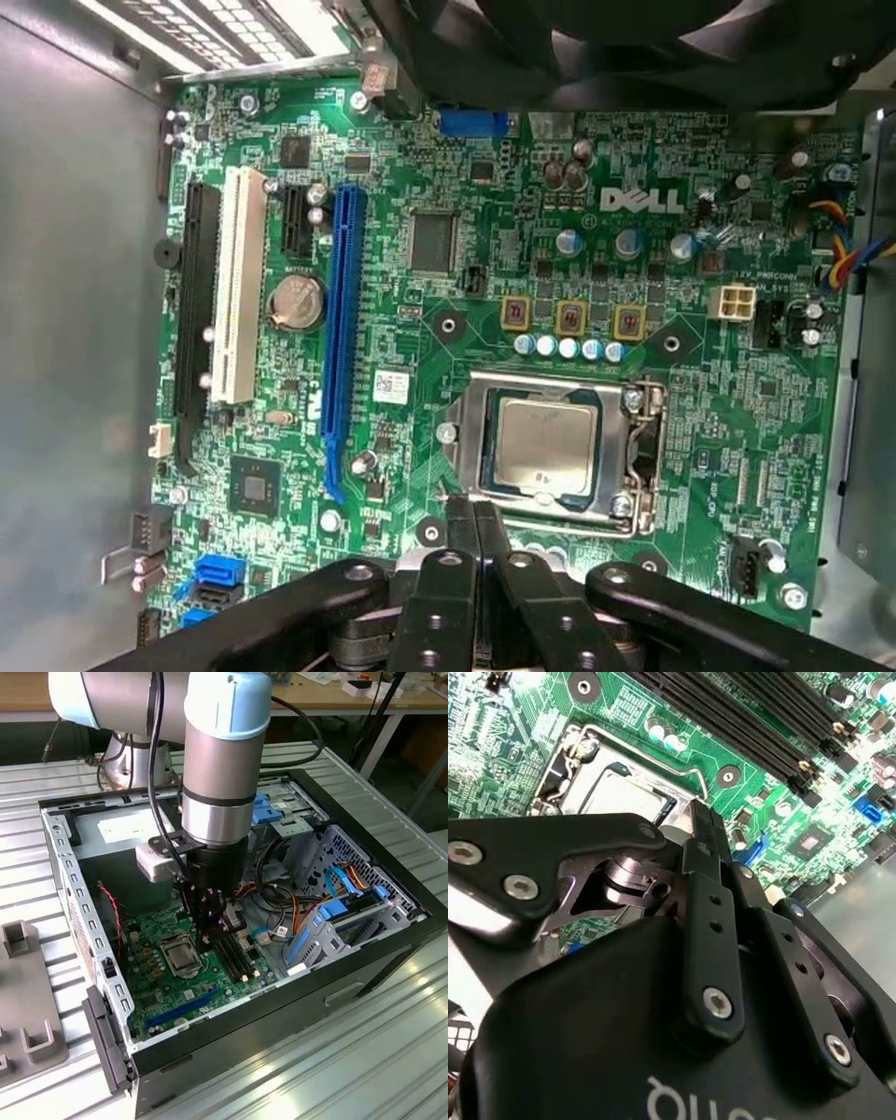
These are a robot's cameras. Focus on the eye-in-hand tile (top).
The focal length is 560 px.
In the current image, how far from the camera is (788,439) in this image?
0.573 ft

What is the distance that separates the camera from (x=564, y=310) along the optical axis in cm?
18.5

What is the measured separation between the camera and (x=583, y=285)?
0.19 metres

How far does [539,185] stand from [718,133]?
0.192 feet

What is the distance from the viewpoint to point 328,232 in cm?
20.7

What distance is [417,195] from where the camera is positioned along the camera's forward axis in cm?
20.0

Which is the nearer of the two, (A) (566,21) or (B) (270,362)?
(A) (566,21)

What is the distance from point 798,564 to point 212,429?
0.21 m

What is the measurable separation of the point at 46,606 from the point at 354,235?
169mm

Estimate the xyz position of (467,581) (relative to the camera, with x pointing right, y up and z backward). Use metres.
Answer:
(0.004, -0.044, -0.104)

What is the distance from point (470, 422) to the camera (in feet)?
0.64

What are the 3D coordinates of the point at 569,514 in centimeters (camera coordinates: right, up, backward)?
(4.2, -5.6, -18.6)

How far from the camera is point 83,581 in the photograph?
204 millimetres

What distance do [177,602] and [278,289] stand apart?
13.7 cm

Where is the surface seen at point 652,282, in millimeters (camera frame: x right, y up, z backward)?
(68, 21, -183)

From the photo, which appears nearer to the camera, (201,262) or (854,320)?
(854,320)

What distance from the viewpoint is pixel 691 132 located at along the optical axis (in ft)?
0.59

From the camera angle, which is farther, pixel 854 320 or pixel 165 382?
pixel 165 382

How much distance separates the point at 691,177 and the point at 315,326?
0.14 metres

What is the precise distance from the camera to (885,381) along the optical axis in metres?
0.16

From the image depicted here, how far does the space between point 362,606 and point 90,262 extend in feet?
0.55

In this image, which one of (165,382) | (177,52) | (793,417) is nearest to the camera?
(793,417)

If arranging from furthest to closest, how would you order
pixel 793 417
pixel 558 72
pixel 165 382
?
pixel 165 382, pixel 793 417, pixel 558 72
